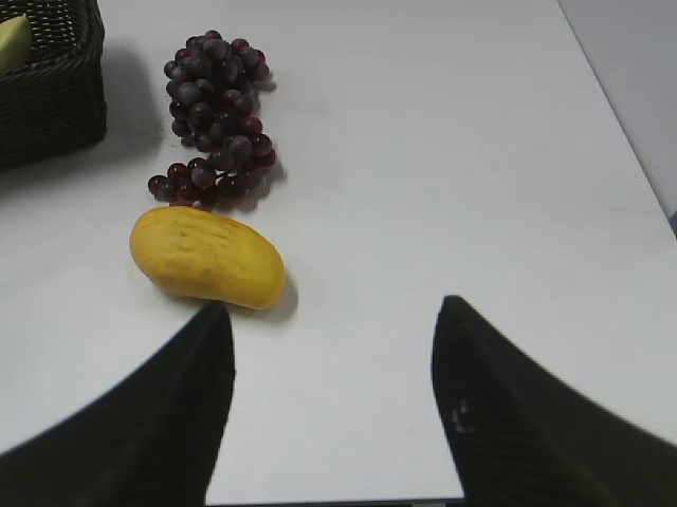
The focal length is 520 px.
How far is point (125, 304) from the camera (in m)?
0.372
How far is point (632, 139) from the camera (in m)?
0.467
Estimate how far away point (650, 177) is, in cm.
44.1
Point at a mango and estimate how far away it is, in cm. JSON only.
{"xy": [205, 257], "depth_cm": 33.4}
